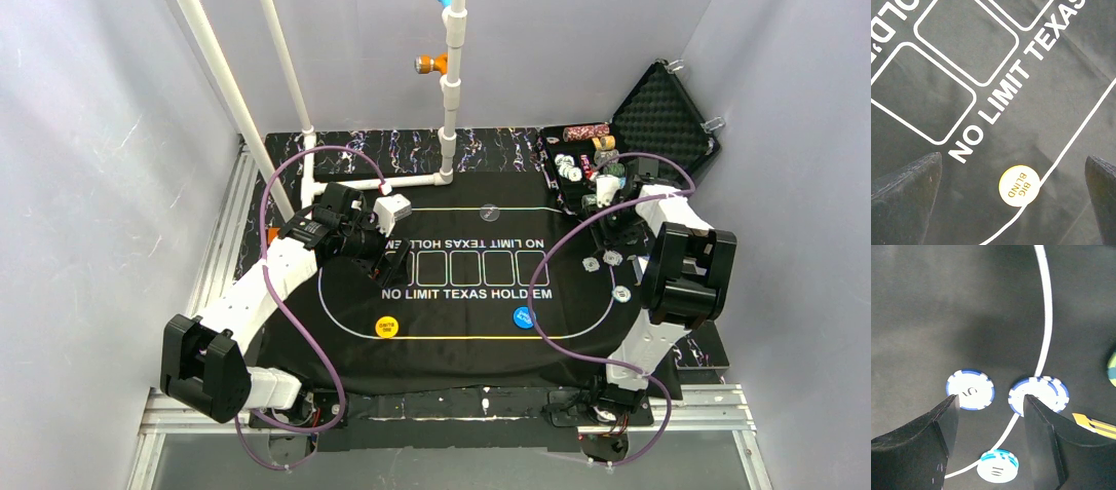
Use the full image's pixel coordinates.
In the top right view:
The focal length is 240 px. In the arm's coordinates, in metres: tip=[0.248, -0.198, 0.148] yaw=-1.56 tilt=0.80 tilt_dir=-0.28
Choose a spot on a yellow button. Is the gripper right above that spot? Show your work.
Yellow button: at (1019, 186)
Where the gripper would land: (981, 133)
Gap right in the picture ~ 0.046 m
Gap up in the picture ~ -0.066 m
Picture right, in the arm's axes = (cos(yaw), sin(yaw)) = (cos(-1.56), sin(-1.56)) = (0.011, -1.000)
Picture up, in the arm's axes = (-sin(yaw), cos(yaw)) = (1.000, 0.011)
Move = gap right * picture right + gap up * picture up = 0.046 * (0.011, -1.000) + (-0.066) * (1.000, 0.011) = (-0.065, -0.047) m
Target = tip + move = (0.248, -0.198) + (-0.065, -0.047) = (0.183, -0.245) m
Length of the move = sqrt((-0.065)**2 + (-0.047)**2) = 0.080 m
Lined up (within 0.02 m)? 0.080 >= 0.02, so no
